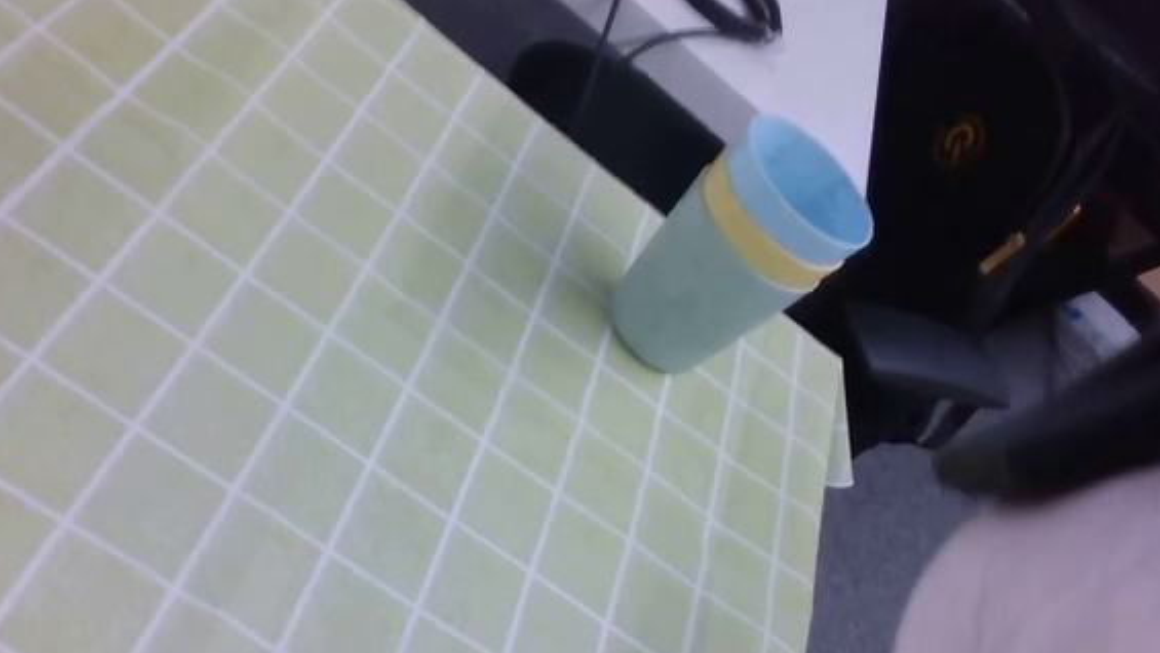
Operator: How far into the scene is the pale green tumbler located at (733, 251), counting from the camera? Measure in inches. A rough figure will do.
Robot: 21 inches
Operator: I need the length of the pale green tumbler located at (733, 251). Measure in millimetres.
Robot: 123 millimetres
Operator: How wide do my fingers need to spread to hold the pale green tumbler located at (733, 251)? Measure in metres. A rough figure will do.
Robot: 0.07 metres
